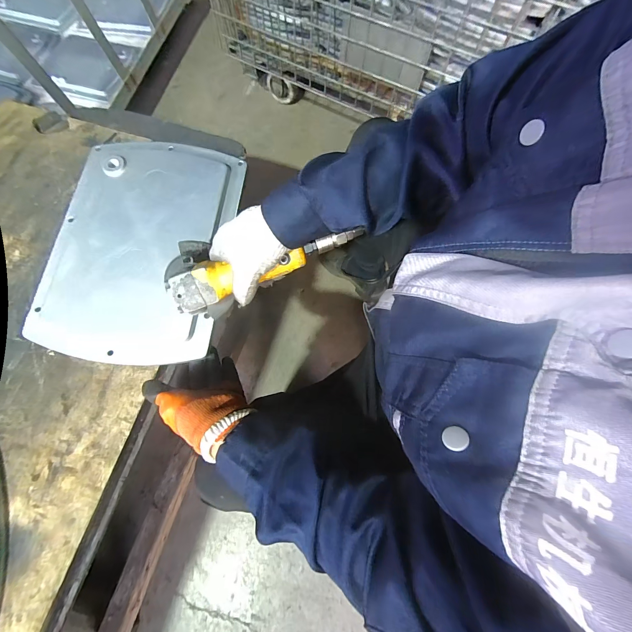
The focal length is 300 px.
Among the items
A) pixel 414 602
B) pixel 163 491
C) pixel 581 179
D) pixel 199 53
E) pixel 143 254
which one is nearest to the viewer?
pixel 581 179

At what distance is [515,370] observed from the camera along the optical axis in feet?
0.52

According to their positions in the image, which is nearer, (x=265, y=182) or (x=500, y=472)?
(x=500, y=472)

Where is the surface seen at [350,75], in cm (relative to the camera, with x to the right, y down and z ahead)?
(10.4, -72.6, 89.8)

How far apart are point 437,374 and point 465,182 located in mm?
199

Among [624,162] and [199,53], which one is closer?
[624,162]

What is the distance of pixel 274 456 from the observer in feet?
0.97

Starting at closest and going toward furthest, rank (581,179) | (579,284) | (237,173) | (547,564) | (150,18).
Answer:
(547,564) → (579,284) → (581,179) → (237,173) → (150,18)

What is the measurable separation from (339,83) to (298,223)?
89.1cm

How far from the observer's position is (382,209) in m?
0.32

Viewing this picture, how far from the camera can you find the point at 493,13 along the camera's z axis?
61.7 cm

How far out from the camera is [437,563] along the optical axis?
0.19 m

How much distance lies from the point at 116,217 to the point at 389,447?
1.677 ft

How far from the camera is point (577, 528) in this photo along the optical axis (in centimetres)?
11.5

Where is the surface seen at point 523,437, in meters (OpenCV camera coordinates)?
(0.100, 0.059, 0.144)

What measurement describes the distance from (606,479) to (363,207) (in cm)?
24.9

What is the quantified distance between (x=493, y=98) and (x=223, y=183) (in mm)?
382

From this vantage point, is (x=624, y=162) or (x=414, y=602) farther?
(x=414, y=602)

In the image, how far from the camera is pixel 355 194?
0.921 ft

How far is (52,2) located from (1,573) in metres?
2.12

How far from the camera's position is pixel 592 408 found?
126mm

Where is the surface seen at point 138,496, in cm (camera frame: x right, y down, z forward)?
(-48.3, 49.2, 81.1)

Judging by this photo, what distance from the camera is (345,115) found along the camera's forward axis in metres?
1.11
